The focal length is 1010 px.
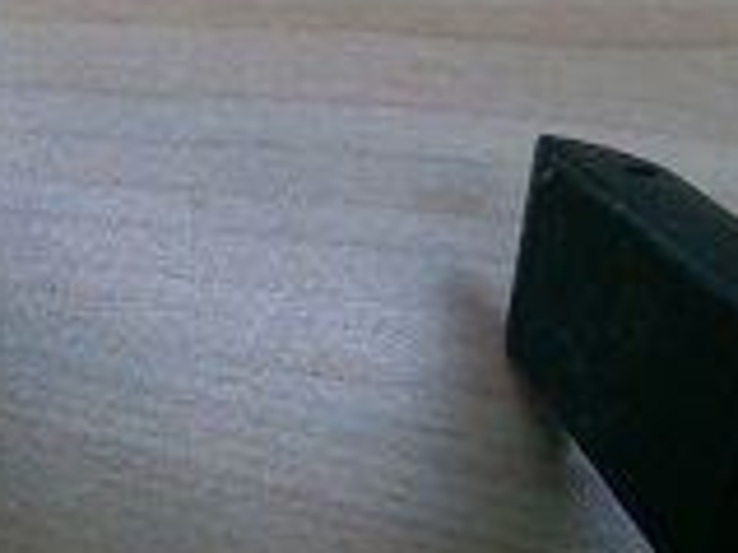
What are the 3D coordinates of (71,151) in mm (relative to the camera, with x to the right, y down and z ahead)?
(-33, -14, 110)

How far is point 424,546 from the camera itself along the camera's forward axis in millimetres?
102

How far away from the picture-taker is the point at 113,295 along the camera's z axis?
4.12 inches

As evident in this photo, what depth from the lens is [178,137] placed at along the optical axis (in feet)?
0.37

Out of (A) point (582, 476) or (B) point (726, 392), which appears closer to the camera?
(B) point (726, 392)

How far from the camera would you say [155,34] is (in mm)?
118

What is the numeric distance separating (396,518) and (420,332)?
1.9cm

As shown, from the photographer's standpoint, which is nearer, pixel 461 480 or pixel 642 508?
pixel 642 508

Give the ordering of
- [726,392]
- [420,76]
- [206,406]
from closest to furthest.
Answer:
[726,392] < [206,406] < [420,76]

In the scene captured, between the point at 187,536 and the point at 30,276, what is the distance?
0.102 ft

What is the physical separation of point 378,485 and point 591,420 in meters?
0.02

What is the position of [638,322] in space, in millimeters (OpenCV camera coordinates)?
(19, 3, 83)

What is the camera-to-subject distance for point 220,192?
11.2 centimetres

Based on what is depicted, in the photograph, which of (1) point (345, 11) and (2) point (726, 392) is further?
(1) point (345, 11)

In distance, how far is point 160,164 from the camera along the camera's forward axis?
11.2 cm

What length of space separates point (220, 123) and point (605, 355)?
5.1 centimetres

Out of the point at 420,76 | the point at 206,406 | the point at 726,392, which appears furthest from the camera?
the point at 420,76

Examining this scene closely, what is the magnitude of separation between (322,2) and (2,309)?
55 mm

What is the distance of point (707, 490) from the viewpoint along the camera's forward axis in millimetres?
77

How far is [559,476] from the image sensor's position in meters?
0.11

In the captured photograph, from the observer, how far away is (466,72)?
12.5 cm

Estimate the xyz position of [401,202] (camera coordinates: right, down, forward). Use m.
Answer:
(0.003, -0.008, 0.116)

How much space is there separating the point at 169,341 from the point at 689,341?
0.05 metres
